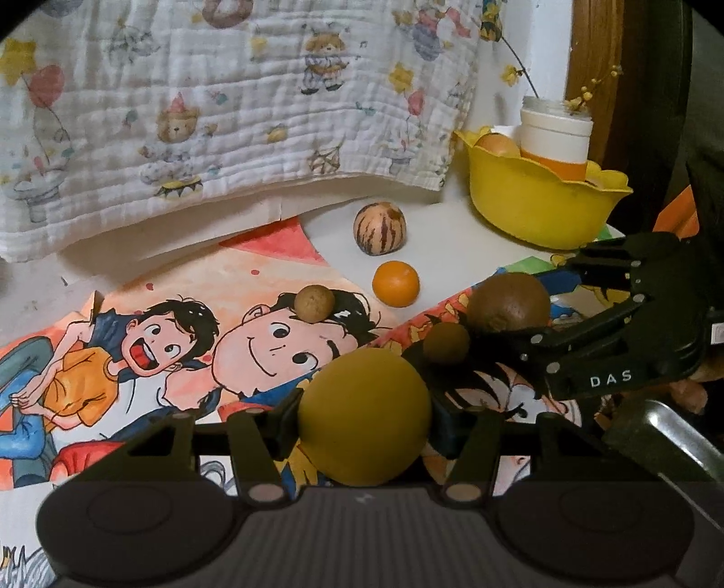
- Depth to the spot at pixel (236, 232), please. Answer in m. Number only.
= 0.283
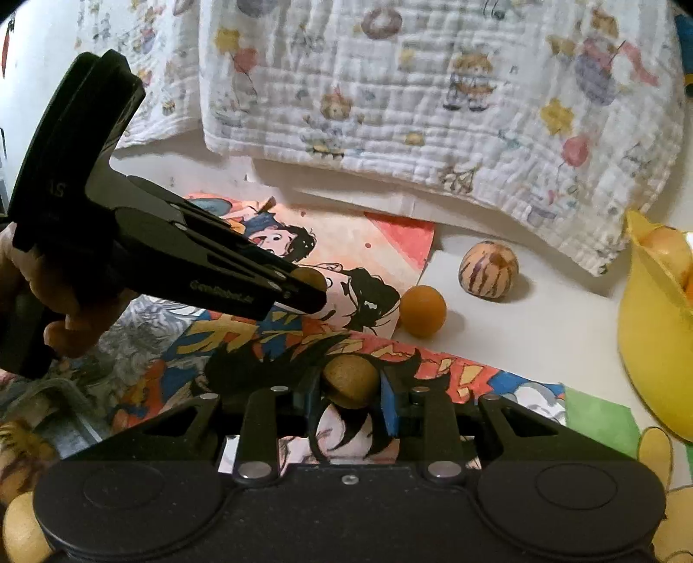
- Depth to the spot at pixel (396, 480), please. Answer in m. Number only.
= 0.053
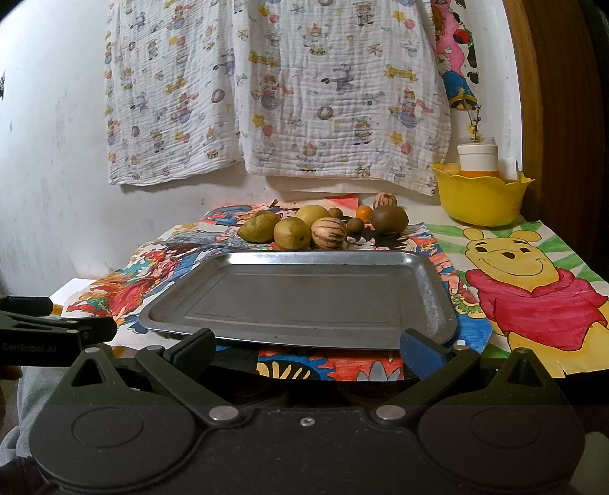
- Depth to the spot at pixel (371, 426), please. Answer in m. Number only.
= 0.051
